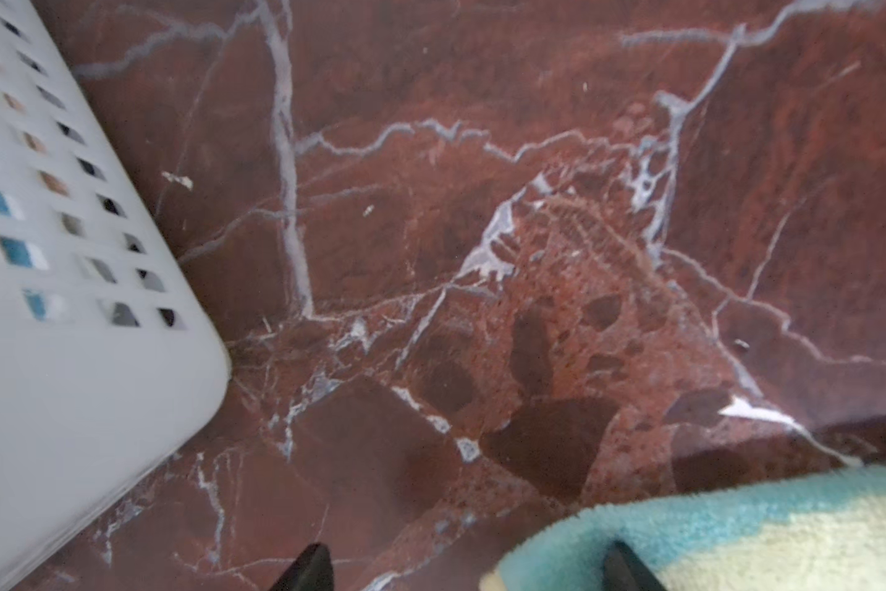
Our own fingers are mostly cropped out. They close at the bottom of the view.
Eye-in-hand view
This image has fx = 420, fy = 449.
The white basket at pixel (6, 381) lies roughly 3.4 in from the fingertips.
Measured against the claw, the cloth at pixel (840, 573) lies right.
